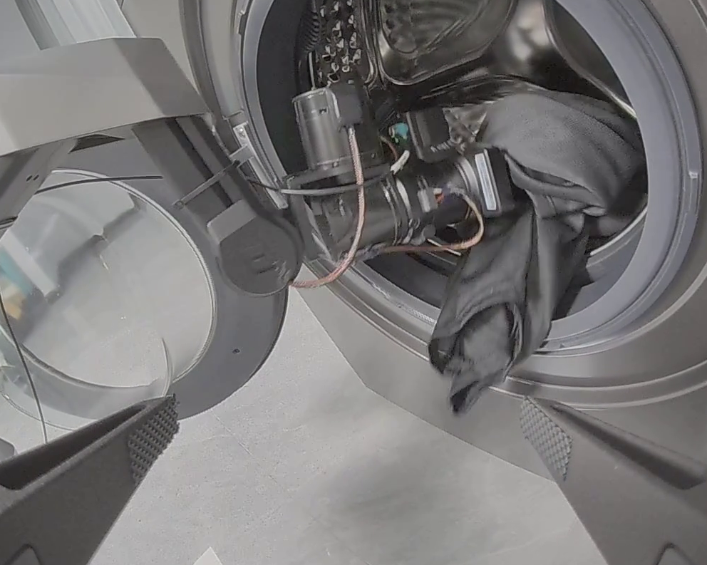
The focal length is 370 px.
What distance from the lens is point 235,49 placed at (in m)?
0.247

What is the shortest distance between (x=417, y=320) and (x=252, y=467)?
52.1 cm

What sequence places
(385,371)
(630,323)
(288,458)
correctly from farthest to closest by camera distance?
(288,458) > (385,371) > (630,323)

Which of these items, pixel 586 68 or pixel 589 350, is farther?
pixel 586 68

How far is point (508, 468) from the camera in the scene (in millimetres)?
493

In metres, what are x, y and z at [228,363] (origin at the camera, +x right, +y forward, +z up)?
(-0.152, 0.445, -0.102)

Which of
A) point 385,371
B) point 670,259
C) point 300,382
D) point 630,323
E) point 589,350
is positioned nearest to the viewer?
point 670,259

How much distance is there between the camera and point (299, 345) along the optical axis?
2.997 feet

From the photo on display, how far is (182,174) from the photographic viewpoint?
0.216m

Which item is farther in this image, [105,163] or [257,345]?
[257,345]

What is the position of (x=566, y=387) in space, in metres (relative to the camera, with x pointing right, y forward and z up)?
(0.171, 0.278, -0.090)

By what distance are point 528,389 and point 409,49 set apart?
1.480 ft

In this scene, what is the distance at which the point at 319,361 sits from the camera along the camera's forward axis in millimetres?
841

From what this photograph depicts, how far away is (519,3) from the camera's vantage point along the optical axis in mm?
306

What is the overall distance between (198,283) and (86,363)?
0.683 feet

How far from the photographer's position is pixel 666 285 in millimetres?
157

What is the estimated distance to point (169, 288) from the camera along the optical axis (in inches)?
15.09

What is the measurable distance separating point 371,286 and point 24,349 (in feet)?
1.482

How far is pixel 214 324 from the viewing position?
412 millimetres

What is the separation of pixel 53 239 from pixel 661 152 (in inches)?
19.22

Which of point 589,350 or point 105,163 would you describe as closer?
point 589,350

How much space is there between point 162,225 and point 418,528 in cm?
51.7

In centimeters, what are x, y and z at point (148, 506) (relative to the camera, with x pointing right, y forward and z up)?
(-43.2, 69.3, -50.4)
